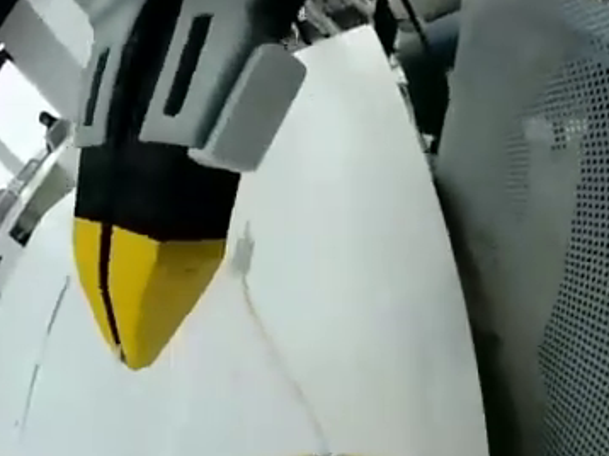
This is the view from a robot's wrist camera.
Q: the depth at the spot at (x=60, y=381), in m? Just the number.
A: 0.345
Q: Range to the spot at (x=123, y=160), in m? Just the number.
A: 0.097
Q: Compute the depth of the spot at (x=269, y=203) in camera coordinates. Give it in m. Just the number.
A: 0.345
